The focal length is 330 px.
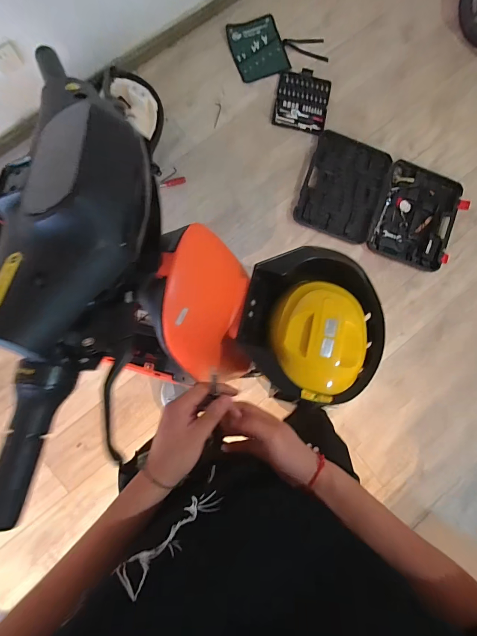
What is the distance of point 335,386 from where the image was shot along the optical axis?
24.07 inches

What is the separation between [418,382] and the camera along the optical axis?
4.747ft

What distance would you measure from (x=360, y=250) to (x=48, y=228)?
1320mm

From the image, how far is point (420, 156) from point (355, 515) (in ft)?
5.200

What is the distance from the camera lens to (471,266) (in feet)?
4.730

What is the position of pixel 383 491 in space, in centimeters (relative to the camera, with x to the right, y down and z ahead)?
(60.5, 72.0, 139.3)

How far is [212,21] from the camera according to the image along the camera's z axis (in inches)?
53.30

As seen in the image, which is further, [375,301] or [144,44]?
[144,44]

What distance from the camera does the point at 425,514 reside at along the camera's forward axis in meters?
1.418

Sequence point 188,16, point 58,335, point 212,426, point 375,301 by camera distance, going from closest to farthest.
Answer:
point 58,335 → point 212,426 → point 375,301 → point 188,16

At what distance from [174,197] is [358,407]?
114.4cm

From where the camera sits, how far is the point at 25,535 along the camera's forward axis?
1238mm

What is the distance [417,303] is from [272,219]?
0.736m

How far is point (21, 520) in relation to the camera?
1241 mm

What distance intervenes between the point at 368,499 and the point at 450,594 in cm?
9.9

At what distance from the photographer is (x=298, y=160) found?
1.378m

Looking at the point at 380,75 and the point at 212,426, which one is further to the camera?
the point at 380,75

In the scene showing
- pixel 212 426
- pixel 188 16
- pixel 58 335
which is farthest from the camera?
pixel 188 16

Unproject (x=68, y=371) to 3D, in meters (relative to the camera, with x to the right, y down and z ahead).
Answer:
(-0.165, 0.051, 0.328)

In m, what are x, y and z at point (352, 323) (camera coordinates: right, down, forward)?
(0.211, 0.010, 0.613)

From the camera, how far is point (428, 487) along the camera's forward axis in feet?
4.708

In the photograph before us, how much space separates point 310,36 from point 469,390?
5.478 feet

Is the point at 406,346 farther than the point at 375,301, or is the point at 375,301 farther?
the point at 406,346
